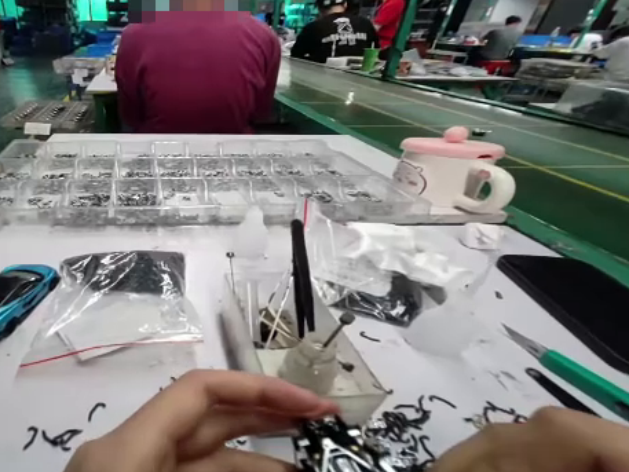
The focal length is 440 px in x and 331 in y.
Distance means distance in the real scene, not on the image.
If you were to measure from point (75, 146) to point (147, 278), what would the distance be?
430 mm

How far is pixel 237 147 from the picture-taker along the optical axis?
0.70 m

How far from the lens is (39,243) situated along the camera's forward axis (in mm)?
369

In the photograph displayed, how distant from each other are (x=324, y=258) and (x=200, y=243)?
13.2 centimetres

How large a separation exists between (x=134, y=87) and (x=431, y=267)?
0.99 meters

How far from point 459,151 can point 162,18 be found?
87.8 centimetres

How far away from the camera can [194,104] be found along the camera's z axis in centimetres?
103.2

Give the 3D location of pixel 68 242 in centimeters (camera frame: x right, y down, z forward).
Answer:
(-23.5, 1.0, 38.0)

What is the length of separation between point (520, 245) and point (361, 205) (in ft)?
0.55

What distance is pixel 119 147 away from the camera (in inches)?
24.26

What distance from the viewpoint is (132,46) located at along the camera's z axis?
0.97m

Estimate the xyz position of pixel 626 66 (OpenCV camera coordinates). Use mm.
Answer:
(3078, -2366, 5837)

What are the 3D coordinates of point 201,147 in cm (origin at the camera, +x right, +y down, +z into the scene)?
(-17.6, -18.7, 67.8)

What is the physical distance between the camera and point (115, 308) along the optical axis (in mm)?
296

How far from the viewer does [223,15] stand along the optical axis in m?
1.05

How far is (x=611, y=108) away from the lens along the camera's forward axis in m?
1.41

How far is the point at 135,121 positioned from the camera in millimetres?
1112
